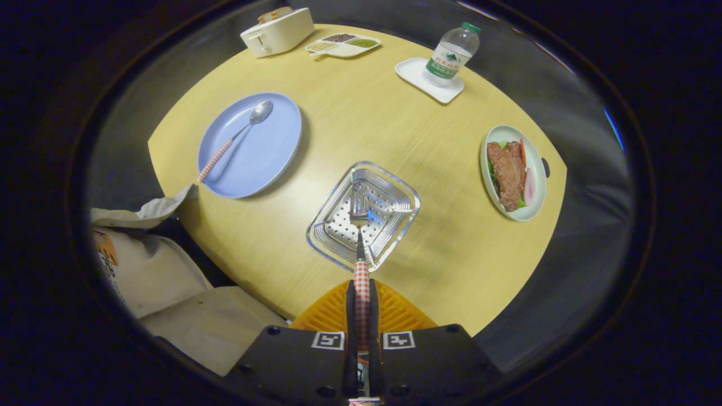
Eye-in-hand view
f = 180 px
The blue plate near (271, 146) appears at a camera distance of 25.6 cm.
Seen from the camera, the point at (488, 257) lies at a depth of 27.8 cm.
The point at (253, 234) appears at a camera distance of 26.3 cm.
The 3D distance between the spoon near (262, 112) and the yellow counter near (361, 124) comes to 18.4 cm.
